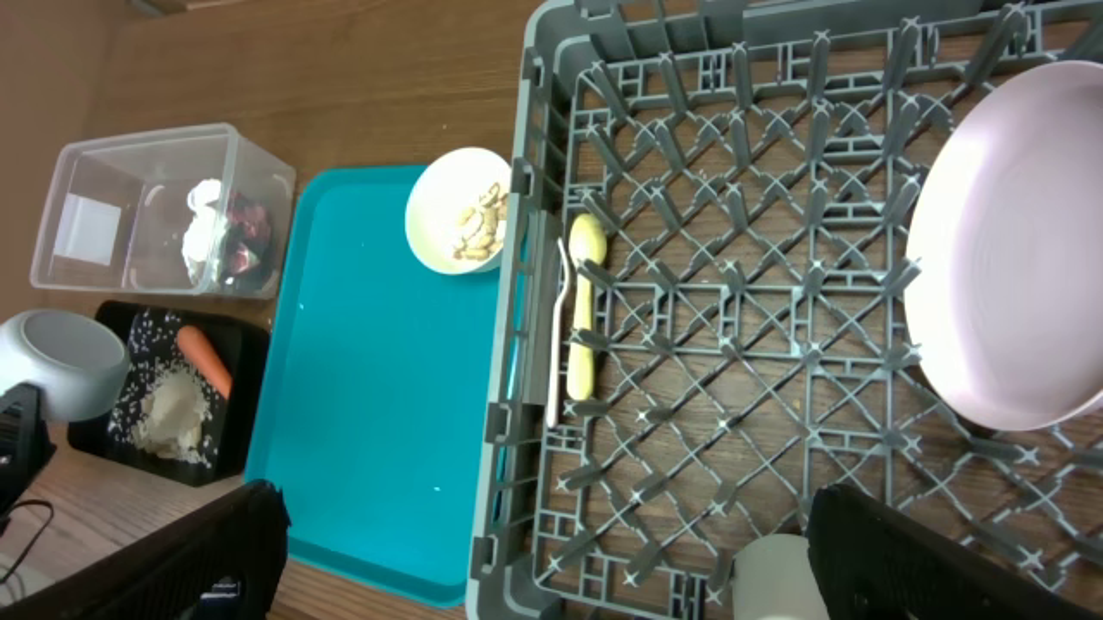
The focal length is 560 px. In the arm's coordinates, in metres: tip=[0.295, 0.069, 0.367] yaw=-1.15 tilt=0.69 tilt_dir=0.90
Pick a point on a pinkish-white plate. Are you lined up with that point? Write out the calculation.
Pinkish-white plate: at (1005, 238)
Going straight down, the gripper lands at: (717, 430)
Offset right in the image ≈ 0.166 m
Offset up in the image ≈ 0.111 m
Image right, in the arm's axes = (cos(yaw), sin(yaw)) = (cos(-1.15), sin(-1.15)) = (0.408, -0.913)
Image up, in the arm's axes = (-sin(yaw), cos(yaw)) = (0.913, 0.408)
Move = offset right × image right + offset up × image up = 0.166 × (0.408, -0.913) + 0.111 × (0.913, 0.408) = (0.169, -0.106) m
Goal = tip + move = (0.295, 0.069) + (0.169, -0.106) = (0.464, -0.037) m
Distance to move = √(0.169² + (-0.106)²) = 0.199 m
Lined up (within 0.02 m)? 0.199 ≥ 0.02, so no
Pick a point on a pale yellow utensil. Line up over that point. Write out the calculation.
Pale yellow utensil: at (588, 243)
Going straight down, the gripper lands at: (717, 430)
Offset right in the image ≈ -0.096 m
Offset up in the image ≈ 0.151 m
Image right, in the arm's axes = (cos(yaw), sin(yaw)) = (cos(-1.15), sin(-1.15)) = (0.408, -0.913)
Image up, in the arm's axes = (-sin(yaw), cos(yaw)) = (0.913, 0.408)
Move = offset right × image right + offset up × image up = -0.096 × (0.408, -0.913) + 0.151 × (0.913, 0.408) = (0.099, 0.149) m
Goal = tip + move = (0.295, 0.069) + (0.099, 0.149) = (0.394, 0.218) m
Distance to move = √(0.099² + 0.149²) = 0.179 m
Lined up to begin with (within 0.02 m)? 0.179 ≥ 0.02, so no
